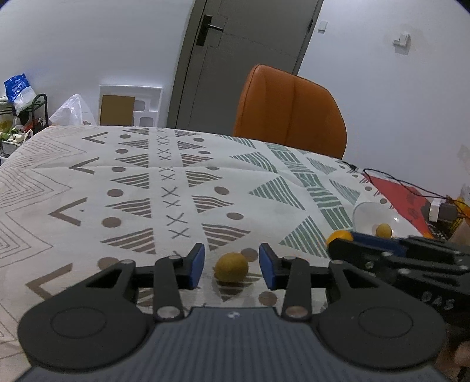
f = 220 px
Input: Say how far the small dull-yellow fruit near (x=231, y=267) is from the bowl near (x=370, y=211).
Output: Approximately 24.0 centimetres
Input: How wide do my fingers need to spread to hold the small dull-yellow fruit near (x=231, y=267)?
Output: Approximately 2.8 centimetres
Input: farther from camera: the bowl or the red mat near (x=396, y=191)?
Output: The red mat
Input: Which is the more faraway one, the orange chair or the orange fruit near (x=339, y=236)?
Output: The orange chair
